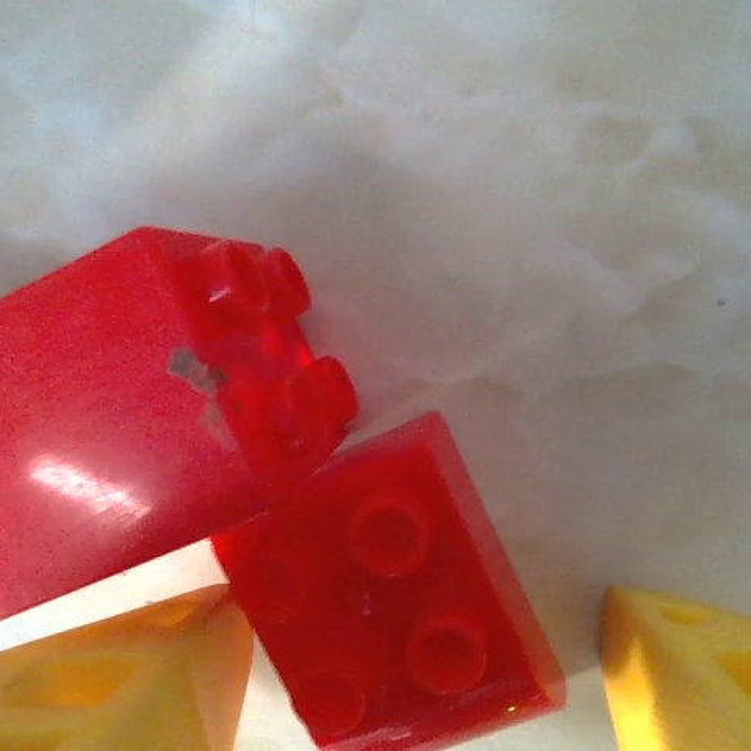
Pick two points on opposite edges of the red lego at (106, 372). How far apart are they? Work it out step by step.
Real size: about 3.1 cm
Edges: (60, 269), (183, 543)
Size in pixels = sqrt((183 - 60)^2 + (543 - 269)^2) = 300 px
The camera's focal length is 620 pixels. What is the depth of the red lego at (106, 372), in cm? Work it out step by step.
Distance from the camera = focal length * real size / size in pixels = 620 * 3.1 / 300 = 6.4 cm
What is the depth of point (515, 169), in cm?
8.5
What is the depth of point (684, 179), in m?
0.083
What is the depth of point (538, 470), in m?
0.092
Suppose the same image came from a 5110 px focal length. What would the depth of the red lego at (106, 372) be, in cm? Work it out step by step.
Distance from the camera = focal length * real size / size in pixels = 5110 * 3.1 / 300 = 52.8 cm
